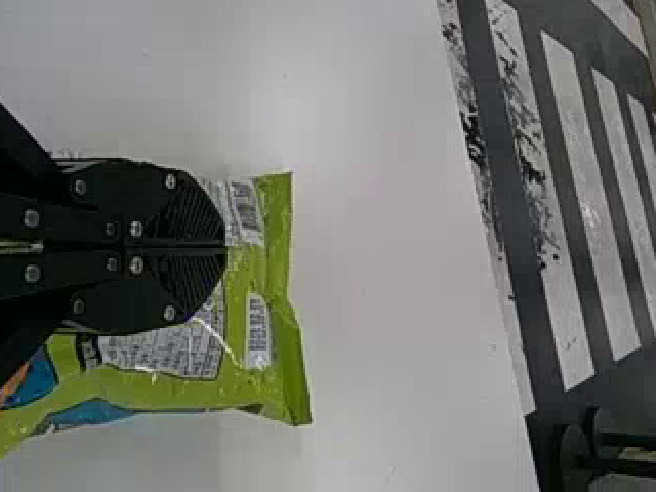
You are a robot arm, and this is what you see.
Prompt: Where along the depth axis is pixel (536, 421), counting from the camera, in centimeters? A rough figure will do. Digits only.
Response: 189

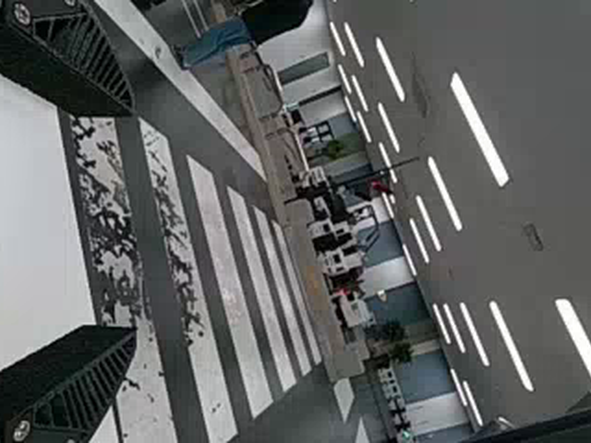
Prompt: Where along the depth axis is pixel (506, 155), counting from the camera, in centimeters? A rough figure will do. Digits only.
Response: 372

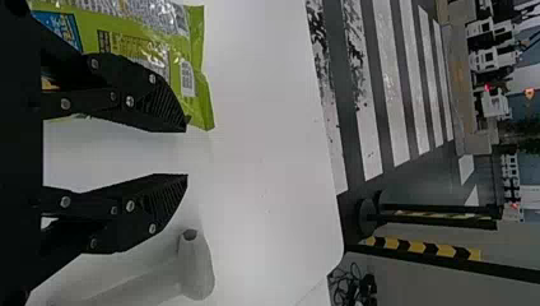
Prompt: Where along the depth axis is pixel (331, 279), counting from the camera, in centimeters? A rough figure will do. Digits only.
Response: 191

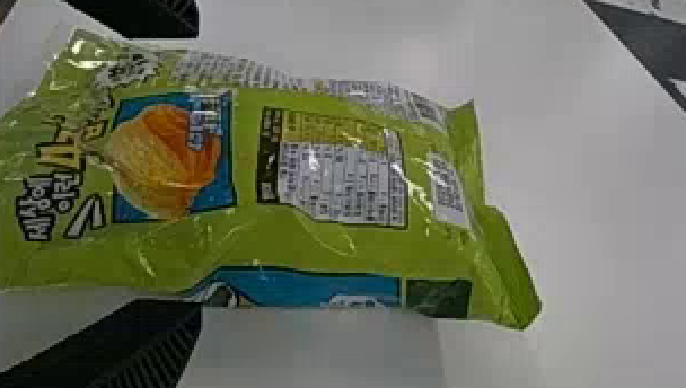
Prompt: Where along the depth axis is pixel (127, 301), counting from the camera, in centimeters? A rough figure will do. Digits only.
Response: 22

